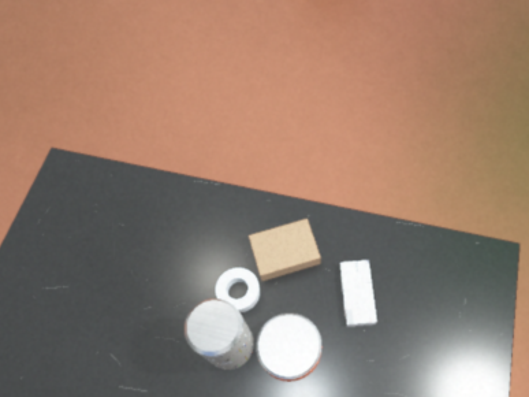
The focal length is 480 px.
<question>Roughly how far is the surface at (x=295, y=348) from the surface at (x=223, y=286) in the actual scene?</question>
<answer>13.6 centimetres</answer>
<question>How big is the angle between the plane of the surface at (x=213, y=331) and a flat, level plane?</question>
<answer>0 deg</answer>
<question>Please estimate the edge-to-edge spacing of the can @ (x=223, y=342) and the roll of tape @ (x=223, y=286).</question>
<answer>1.3 centimetres</answer>
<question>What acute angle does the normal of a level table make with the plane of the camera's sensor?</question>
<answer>62 deg</answer>
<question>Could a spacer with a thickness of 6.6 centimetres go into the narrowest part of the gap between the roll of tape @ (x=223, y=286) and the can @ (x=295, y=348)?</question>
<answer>no</answer>
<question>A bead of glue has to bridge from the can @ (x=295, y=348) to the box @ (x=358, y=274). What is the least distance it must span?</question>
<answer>4.1 centimetres</answer>
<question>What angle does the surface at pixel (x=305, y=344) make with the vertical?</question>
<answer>90 deg</answer>
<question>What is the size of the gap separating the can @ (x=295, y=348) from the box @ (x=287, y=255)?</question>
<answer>6.2 centimetres</answer>
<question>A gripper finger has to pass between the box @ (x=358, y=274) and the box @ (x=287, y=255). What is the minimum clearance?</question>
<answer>2.9 centimetres</answer>
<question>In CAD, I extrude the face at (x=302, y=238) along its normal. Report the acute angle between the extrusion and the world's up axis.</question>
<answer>0 deg</answer>
